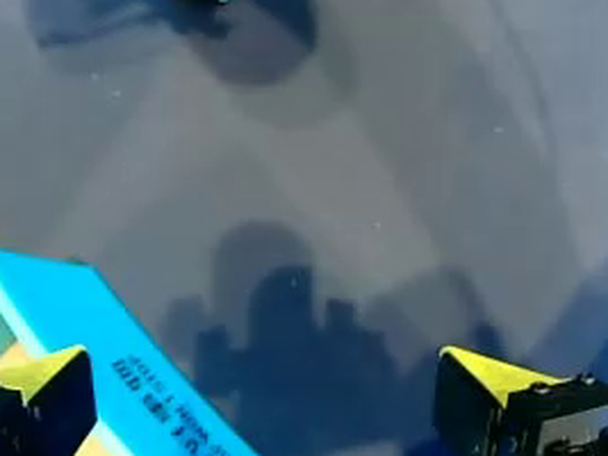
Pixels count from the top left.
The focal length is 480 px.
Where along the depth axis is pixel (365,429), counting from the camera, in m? 0.322 metres
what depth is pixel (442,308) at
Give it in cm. 33.6 centimetres
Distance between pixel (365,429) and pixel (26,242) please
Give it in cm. 29.0 centimetres
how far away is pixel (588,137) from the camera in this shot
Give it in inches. 14.1 inches
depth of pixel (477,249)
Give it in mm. 342 millimetres
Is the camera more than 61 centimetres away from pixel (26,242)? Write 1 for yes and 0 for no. 0
